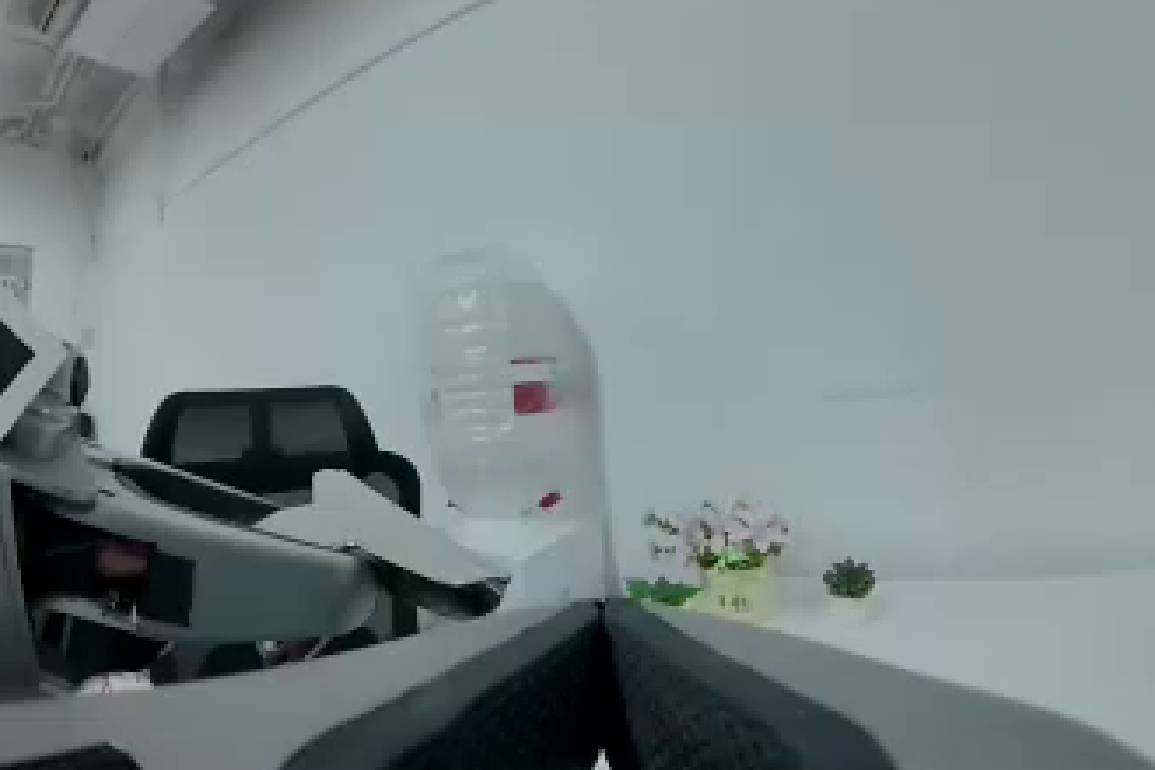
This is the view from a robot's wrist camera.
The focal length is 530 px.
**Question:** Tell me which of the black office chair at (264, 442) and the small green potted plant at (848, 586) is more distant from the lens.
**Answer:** black office chair

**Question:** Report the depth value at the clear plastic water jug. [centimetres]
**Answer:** 93

